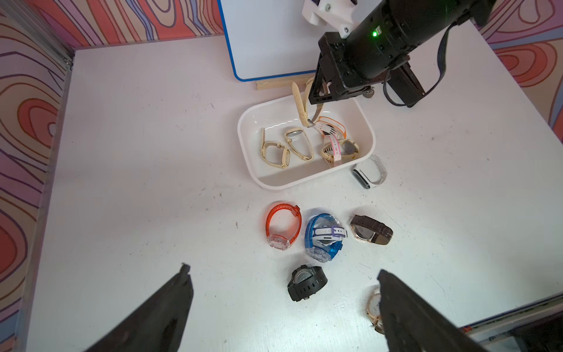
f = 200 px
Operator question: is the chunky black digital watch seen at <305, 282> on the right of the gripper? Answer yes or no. yes
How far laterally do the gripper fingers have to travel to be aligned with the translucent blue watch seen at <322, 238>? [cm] right: 6.9 cm
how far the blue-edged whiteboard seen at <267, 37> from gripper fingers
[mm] 400 mm
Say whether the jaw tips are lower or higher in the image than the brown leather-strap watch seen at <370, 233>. lower
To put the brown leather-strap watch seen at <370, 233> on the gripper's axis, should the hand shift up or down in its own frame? down
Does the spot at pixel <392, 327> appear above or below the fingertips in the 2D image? below
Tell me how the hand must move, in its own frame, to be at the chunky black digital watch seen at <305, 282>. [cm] right: 3.4 cm, down: 17.3 cm, forward: 12.6 cm
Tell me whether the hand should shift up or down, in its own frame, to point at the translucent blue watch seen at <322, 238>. down
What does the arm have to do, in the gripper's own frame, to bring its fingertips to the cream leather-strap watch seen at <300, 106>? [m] right: 0.031 m, up: 0.031 m, forward: 0.288 m
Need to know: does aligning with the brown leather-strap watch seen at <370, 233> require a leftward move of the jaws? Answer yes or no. no
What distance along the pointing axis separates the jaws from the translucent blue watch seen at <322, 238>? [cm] 18.9 cm
